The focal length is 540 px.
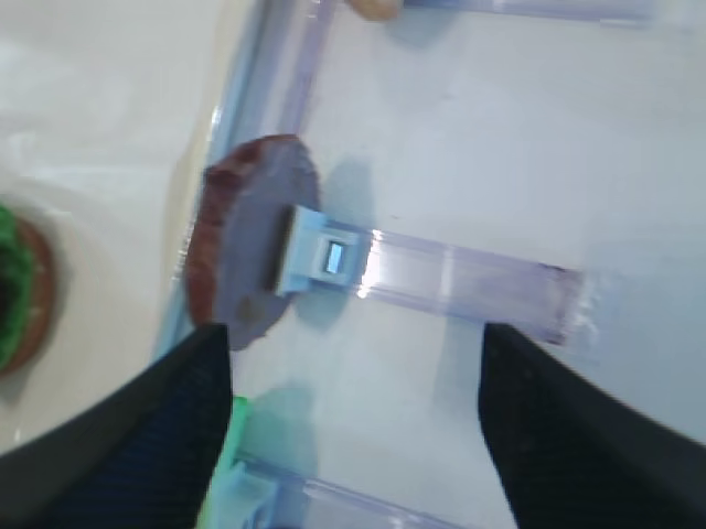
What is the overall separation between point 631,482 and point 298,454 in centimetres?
22.9

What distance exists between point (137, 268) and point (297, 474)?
0.141 metres

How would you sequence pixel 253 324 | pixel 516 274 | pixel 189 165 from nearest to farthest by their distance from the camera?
pixel 253 324 → pixel 516 274 → pixel 189 165

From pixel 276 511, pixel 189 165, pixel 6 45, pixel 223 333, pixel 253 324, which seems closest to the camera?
pixel 223 333

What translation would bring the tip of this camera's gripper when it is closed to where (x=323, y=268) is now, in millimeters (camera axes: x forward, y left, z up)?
(114, 14, 16)

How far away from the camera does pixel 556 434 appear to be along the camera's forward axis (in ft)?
0.271

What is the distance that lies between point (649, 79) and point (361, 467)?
0.722ft

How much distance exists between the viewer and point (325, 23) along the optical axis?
0.279 m

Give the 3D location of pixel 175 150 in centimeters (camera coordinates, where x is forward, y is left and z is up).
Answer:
(29.6, 9.9, 5.3)

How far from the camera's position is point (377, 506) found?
0.257m

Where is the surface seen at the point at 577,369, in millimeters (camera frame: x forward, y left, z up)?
(238, -97, -54)

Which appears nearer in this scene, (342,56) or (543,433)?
(543,433)

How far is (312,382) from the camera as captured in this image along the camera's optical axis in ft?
0.883

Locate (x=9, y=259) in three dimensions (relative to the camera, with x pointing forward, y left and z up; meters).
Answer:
(0.300, 0.192, -0.006)

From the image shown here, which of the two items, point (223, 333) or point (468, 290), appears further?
point (468, 290)

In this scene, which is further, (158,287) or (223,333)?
(158,287)

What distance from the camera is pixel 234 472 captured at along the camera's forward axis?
0.826ft

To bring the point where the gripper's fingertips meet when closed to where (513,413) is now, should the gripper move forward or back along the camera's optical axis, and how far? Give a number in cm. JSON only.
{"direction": "back", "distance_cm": 2.2}

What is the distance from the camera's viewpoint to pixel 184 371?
0.094 m

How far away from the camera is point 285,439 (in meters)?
0.271

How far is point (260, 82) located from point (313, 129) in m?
0.040

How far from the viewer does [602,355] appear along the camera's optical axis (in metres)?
0.236

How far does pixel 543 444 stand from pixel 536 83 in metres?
0.202

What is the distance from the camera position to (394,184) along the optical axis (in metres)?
0.264

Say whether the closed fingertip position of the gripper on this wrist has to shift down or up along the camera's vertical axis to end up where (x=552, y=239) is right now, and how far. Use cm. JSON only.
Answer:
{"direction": "up", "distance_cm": 2.9}

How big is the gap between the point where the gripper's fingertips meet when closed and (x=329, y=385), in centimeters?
15.1

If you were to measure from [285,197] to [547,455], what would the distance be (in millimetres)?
157
